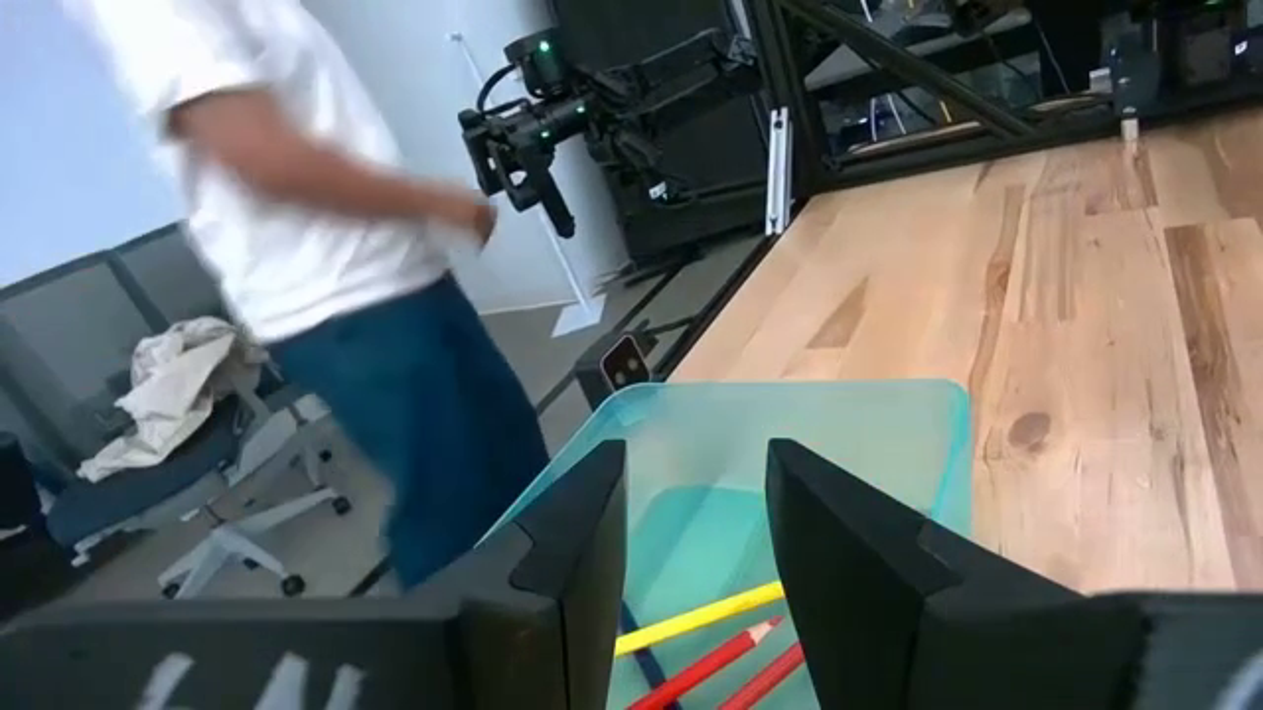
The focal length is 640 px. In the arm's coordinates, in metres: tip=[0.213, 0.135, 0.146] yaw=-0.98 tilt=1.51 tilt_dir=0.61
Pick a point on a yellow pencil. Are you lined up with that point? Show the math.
Yellow pencil: at (725, 612)
Going straight down, the gripper lands: below the picture
Error right in the picture ≈ -0.030 m
Error up in the picture ≈ 0.117 m
Picture right, in the arm's axes = (cos(yaw), sin(yaw)) = (cos(-0.98), sin(-0.98)) = (0.557, -0.830)
Picture up, in the arm's axes = (-sin(yaw), cos(yaw)) = (0.830, 0.557)
Move = error right · picture right + error up · picture up = -0.030 · (0.557, -0.830) + 0.117 · (0.830, 0.557) = (0.080, 0.090) m
Target = tip + move = (0.213, 0.135) + (0.080, 0.090) = (0.293, 0.225) m
Length of the move = √(0.080² + 0.090²) = 0.120 m
Lined up (within 0.02 m)? 0.120 ≥ 0.02, so no
